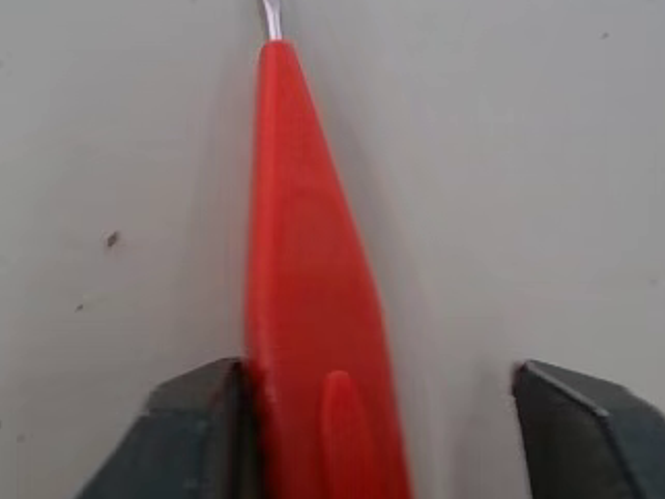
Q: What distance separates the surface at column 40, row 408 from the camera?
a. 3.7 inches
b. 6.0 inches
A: a
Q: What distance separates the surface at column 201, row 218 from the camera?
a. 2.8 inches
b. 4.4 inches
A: b
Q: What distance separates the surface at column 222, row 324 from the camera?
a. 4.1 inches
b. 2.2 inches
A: a
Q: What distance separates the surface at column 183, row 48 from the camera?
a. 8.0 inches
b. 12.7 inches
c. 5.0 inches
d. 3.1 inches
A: c
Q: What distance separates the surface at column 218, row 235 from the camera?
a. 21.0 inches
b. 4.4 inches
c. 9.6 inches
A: b
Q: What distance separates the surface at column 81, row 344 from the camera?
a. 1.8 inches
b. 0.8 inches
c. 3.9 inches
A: c
